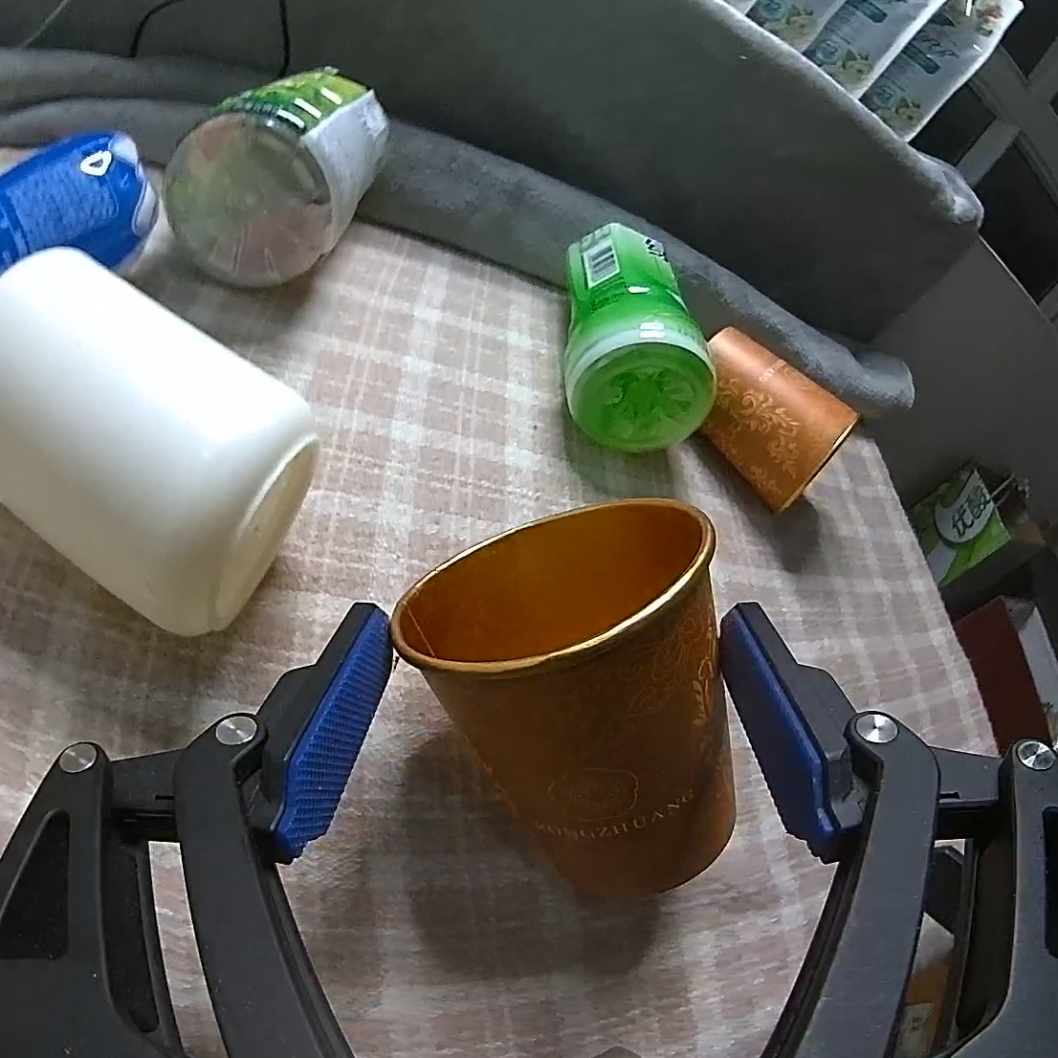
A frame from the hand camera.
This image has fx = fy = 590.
**Question:** For someone opposite the camera, to bring the white cylinder located at (129, 437) closer to the green-labelled jar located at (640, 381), should I say move it to your right or left?
**Answer:** left

**Question:** Cutting the photo along a vertical line between the white cylinder located at (129, 437) and the green-labelled jar, which half, left or right, would the green-labelled jar end up in?
**Answer:** right

